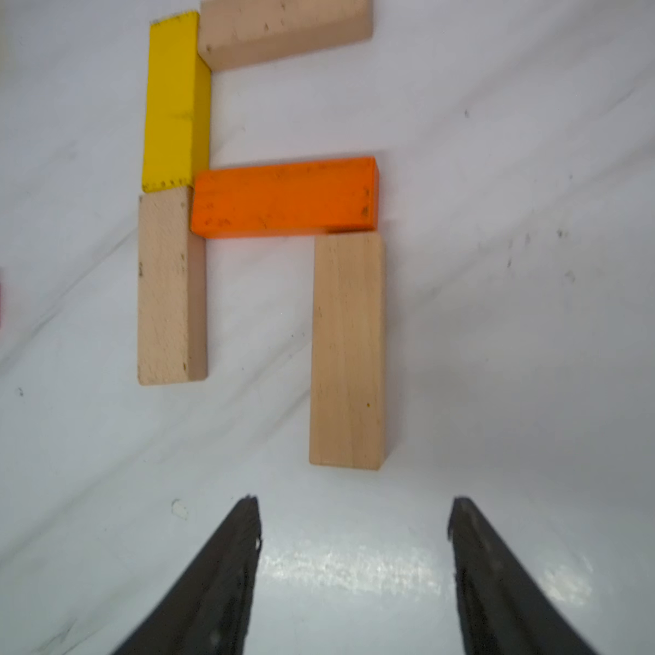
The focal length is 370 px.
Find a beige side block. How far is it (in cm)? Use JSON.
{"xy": [347, 350], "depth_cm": 14.7}
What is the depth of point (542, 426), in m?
0.141
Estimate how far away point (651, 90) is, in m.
0.145
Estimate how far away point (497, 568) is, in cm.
7.1
